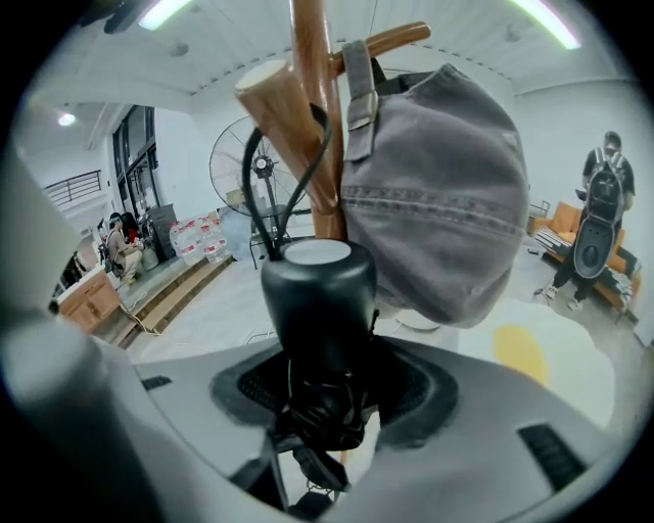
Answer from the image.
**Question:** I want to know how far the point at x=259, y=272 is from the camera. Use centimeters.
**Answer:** 172.3 centimeters or so.

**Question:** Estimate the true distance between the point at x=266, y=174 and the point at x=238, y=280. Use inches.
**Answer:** Estimated: 47.6 inches.

